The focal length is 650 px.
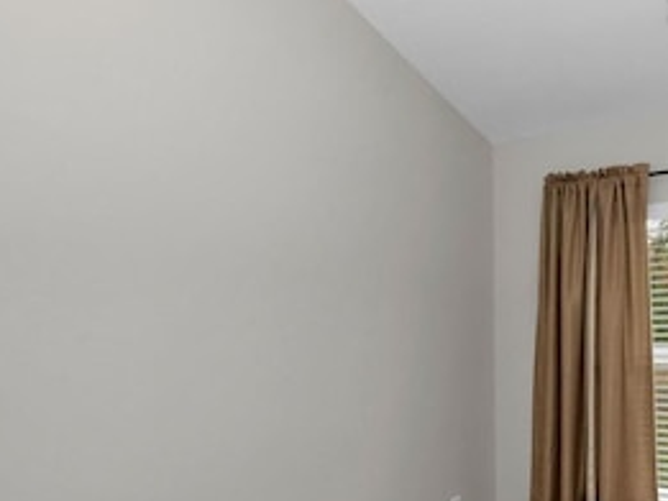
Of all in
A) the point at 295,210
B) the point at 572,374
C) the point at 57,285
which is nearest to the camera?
the point at 57,285

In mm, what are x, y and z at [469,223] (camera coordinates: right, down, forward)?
(750, -138, 3447)

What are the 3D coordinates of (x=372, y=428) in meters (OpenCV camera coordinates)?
(0.18, 0.77, 2.75)

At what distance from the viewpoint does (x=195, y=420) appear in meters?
2.17

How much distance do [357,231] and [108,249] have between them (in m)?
1.05

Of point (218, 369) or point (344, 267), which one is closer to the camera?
point (218, 369)

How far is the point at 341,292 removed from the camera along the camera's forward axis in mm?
2695

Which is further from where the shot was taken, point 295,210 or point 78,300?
point 295,210

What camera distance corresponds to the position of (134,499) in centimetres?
200

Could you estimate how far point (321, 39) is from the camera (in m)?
2.76

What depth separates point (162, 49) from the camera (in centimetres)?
224

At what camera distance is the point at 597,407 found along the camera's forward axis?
3.01m

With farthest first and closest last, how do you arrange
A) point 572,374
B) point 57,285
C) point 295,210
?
point 572,374, point 295,210, point 57,285

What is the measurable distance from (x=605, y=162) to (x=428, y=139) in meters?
0.93

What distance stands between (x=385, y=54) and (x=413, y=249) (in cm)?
87

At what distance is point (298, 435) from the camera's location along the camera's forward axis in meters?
2.46

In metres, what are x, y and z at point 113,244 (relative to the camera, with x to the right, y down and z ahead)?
(-0.59, 0.00, 2.06)

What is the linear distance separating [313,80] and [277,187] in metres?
0.49

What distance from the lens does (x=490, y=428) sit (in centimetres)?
344

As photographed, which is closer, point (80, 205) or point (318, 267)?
point (80, 205)

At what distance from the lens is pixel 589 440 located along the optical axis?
2982mm

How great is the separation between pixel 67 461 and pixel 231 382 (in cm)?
55

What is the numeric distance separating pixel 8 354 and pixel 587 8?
2.31m
